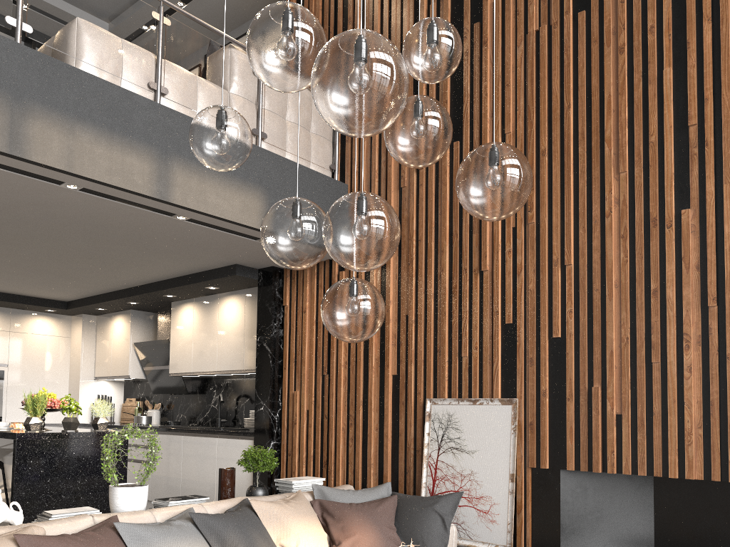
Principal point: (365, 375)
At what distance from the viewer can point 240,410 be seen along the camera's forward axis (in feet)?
22.2

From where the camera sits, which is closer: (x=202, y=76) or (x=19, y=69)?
(x=19, y=69)

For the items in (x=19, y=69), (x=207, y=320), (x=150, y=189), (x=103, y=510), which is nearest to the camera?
(x=19, y=69)

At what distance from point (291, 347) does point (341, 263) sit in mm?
3746

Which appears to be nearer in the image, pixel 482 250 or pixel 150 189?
pixel 150 189

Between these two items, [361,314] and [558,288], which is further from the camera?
[558,288]

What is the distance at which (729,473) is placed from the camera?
331 centimetres

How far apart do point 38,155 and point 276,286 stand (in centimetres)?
252

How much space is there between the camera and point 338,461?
5.11m

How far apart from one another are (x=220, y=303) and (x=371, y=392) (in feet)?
7.56

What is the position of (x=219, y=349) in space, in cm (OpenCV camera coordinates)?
(-148, -26, 637)

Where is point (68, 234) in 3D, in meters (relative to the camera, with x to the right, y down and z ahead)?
(-2.23, -1.05, 4.69)

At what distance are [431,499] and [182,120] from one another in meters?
2.92

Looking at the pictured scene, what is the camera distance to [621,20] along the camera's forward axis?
3811 mm

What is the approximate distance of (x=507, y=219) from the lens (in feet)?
13.9

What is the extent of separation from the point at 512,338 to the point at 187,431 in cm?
361

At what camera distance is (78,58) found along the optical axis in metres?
3.57

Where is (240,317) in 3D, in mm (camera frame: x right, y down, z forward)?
(-1233, -572, 6184)

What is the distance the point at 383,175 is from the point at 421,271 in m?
0.91

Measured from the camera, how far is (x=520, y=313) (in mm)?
4150

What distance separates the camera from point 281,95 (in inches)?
188

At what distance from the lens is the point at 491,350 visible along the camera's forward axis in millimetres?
4281

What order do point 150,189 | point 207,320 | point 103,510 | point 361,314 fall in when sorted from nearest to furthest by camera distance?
point 361,314 < point 150,189 < point 103,510 < point 207,320
